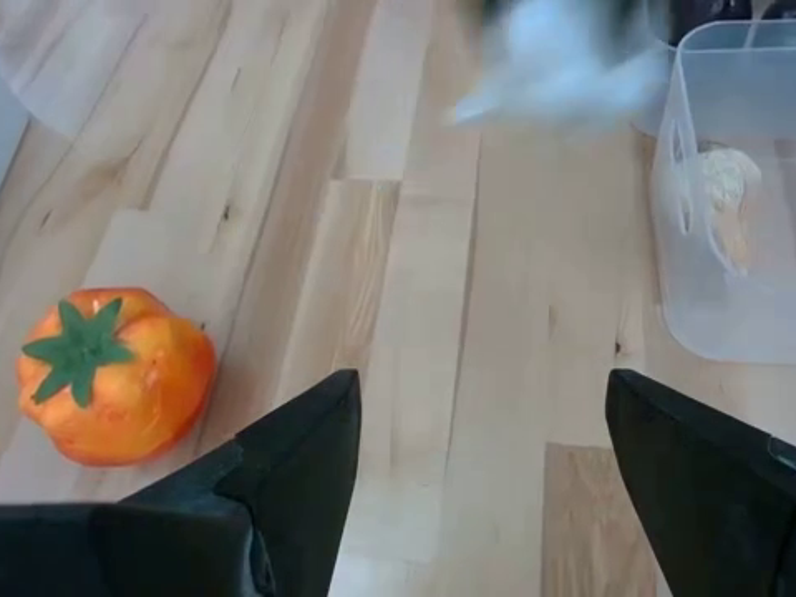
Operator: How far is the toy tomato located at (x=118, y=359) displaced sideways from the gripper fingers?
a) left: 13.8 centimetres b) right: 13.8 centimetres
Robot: a
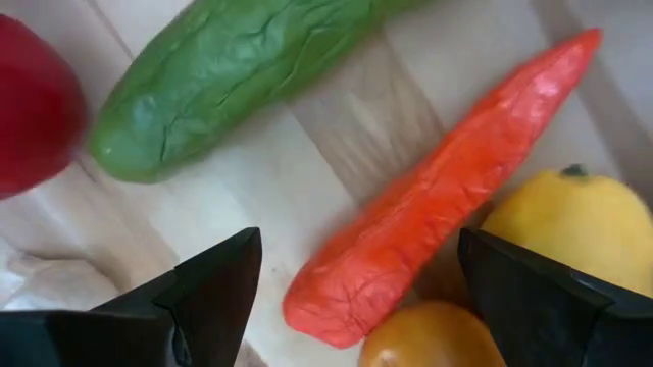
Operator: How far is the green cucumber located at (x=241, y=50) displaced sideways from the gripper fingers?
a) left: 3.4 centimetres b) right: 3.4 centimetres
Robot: a
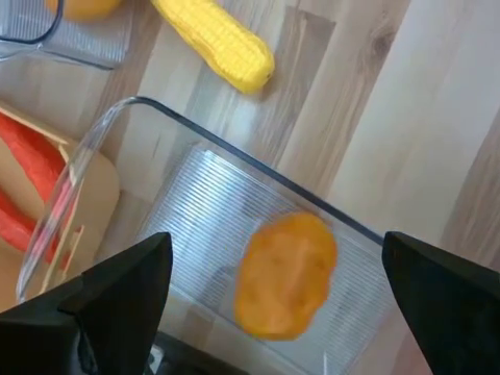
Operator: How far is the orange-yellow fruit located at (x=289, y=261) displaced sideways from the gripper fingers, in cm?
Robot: right: 1.6 centimetres
